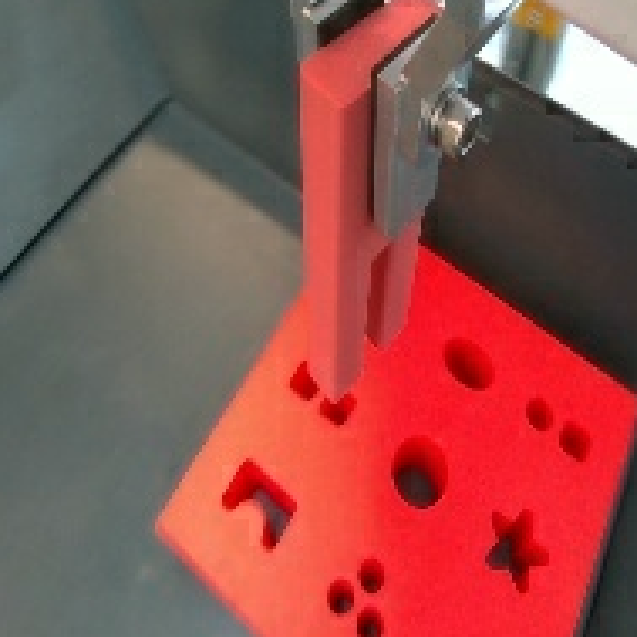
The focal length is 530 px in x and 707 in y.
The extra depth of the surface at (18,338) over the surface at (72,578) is 72mm.
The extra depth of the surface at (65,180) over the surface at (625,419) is 145mm.
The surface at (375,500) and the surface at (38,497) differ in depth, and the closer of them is the surface at (375,500).
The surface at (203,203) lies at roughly 490mm from the camera.
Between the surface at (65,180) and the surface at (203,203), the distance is 127mm.
